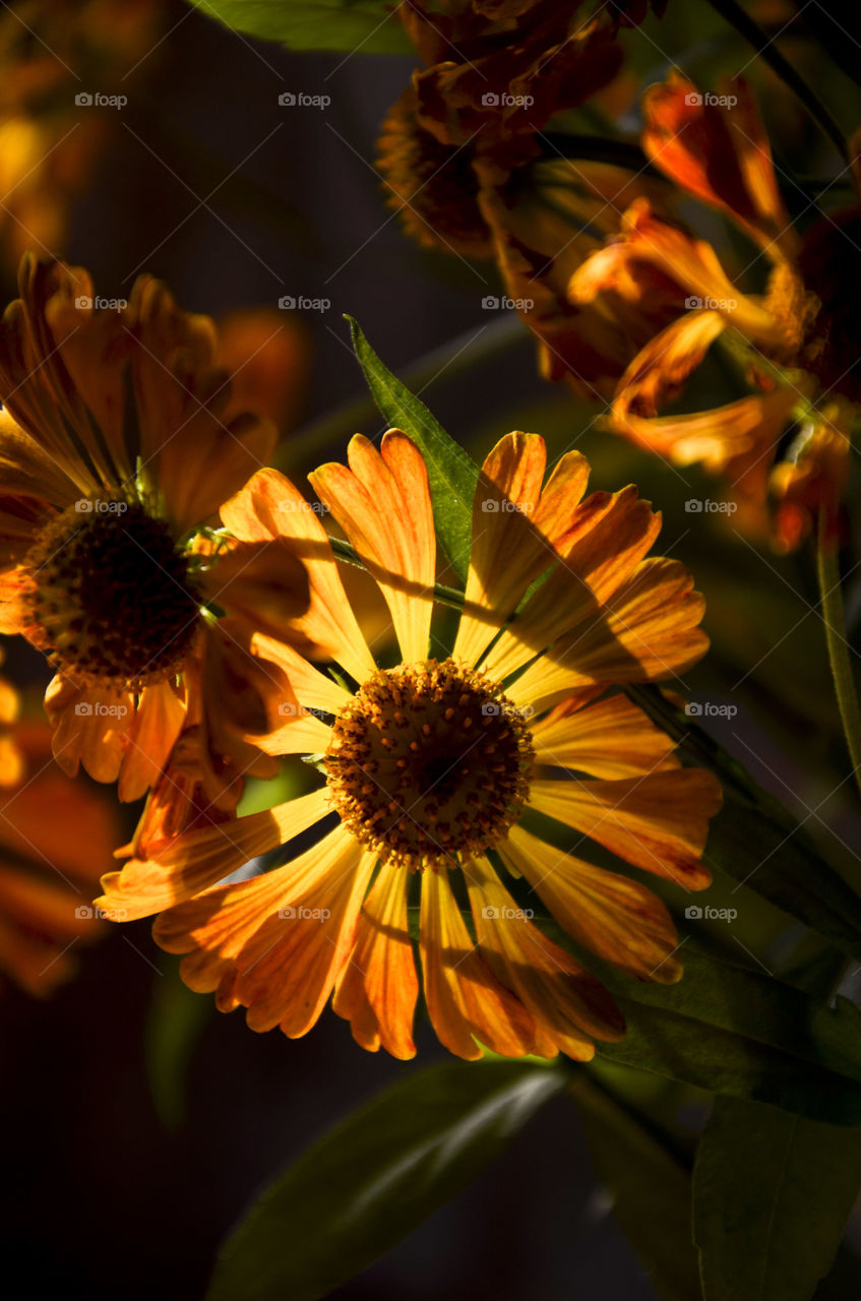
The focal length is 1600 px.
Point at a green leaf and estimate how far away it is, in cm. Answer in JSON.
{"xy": [434, 451], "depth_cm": 13.4}
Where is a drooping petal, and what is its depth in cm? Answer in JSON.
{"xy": [207, 858], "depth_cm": 13.4}
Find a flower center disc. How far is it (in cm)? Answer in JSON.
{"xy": [429, 764], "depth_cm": 13.9}
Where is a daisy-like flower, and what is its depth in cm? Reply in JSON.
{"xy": [456, 769], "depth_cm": 13.8}
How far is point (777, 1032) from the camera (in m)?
0.133
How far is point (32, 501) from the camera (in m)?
0.136
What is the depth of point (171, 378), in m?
0.121
